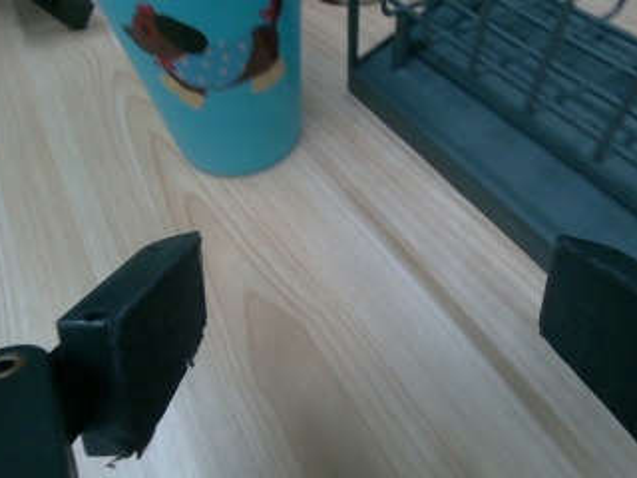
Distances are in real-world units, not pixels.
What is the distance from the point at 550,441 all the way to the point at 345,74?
0.198 metres

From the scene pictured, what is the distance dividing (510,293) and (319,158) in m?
0.102

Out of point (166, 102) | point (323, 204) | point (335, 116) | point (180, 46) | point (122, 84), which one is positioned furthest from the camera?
point (122, 84)

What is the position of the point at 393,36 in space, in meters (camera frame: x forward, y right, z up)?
(0.216, 0.038, 0.102)

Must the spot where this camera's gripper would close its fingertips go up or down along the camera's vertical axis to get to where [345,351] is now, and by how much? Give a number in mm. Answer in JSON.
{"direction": "down", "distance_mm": 32}

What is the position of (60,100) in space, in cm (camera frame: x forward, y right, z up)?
(24.3, -14.3, 7.7)

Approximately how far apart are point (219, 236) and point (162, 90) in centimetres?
5.9

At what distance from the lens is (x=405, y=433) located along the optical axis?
0.130 meters

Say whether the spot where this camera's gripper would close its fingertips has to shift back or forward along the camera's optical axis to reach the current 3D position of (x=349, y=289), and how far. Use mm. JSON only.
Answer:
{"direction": "forward", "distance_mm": 48}

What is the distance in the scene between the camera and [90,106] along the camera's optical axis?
23.8cm

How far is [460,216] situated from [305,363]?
0.087 meters

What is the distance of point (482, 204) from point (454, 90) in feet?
0.187

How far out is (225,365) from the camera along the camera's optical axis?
0.479 ft

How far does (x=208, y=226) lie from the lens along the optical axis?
7.19 inches

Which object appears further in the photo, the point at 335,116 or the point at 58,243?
the point at 335,116

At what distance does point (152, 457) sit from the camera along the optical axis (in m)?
0.130

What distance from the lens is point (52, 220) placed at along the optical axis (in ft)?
0.623

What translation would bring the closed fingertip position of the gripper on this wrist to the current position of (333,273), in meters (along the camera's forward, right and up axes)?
(0.053, -0.006, -0.007)

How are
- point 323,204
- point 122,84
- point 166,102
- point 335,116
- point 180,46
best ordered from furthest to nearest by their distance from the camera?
point 122,84
point 335,116
point 323,204
point 166,102
point 180,46

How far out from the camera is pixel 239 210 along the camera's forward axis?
0.186 meters

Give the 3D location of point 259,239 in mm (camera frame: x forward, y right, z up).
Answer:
(177, -24, 0)

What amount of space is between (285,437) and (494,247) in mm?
103

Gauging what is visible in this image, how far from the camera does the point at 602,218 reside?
0.149 m

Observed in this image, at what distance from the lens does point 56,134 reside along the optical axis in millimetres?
226

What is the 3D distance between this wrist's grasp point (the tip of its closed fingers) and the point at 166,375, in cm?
5.6
